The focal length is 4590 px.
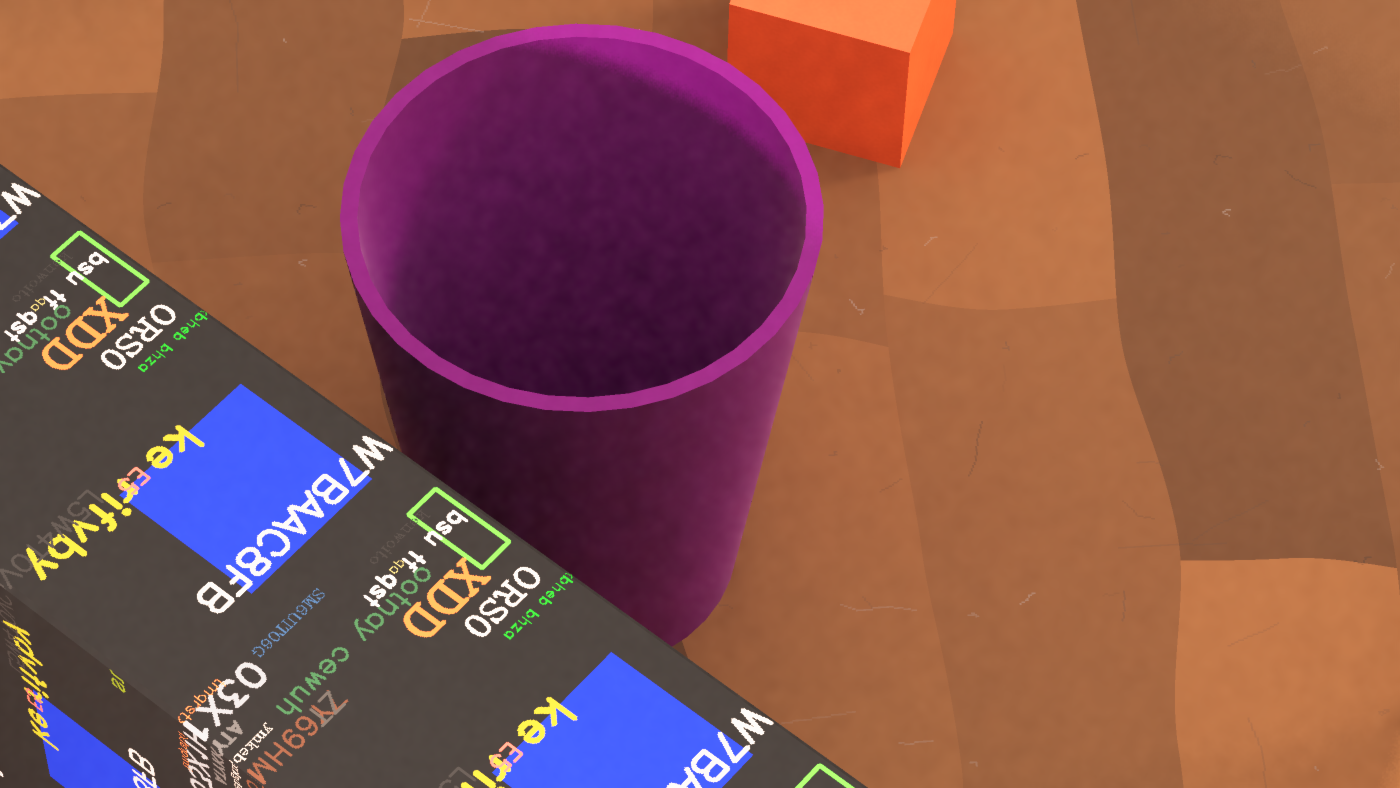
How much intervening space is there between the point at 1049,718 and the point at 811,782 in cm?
21.9

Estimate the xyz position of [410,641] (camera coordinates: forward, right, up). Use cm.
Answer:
(66.3, -4.2, -3.6)

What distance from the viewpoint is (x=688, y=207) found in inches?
33.28

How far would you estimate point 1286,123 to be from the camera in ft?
3.104

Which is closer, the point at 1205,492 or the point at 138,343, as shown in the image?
the point at 138,343

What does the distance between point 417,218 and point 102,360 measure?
149 mm

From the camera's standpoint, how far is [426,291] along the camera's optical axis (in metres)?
0.846

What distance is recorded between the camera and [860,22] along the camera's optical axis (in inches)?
35.87

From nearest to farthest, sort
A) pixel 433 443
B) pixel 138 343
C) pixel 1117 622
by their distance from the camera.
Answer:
1. pixel 138 343
2. pixel 433 443
3. pixel 1117 622

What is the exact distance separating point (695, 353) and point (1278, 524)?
119mm

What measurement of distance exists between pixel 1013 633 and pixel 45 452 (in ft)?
0.829

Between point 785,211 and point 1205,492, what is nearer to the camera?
point 785,211

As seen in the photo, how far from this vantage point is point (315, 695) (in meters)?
0.658

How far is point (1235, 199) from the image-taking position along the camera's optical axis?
3.067ft

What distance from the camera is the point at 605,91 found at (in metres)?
0.831

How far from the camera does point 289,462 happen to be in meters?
0.681

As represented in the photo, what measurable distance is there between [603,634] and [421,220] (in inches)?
7.27

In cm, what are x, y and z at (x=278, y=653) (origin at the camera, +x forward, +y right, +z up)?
(66.2, -6.1, -3.7)

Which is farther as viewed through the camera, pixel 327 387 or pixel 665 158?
pixel 327 387

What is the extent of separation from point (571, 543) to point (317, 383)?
0.104m

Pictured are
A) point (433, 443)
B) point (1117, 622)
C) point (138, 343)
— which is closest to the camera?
point (138, 343)

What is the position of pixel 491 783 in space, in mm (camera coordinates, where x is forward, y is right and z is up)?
(650, -30, -55)

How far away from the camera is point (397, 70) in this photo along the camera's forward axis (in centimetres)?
95.0
